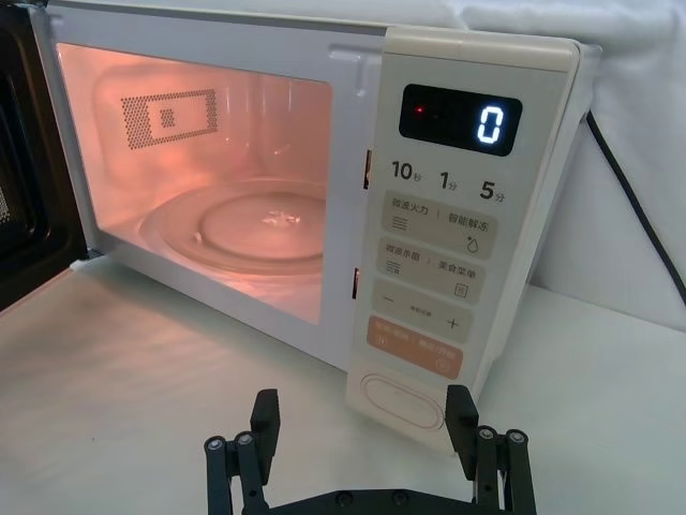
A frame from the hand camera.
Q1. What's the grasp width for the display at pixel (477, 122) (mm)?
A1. 23 millimeters.

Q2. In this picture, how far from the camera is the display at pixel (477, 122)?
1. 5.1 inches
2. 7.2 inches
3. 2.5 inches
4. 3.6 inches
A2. 2

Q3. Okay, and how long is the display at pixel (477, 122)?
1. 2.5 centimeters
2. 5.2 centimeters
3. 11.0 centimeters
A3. 2

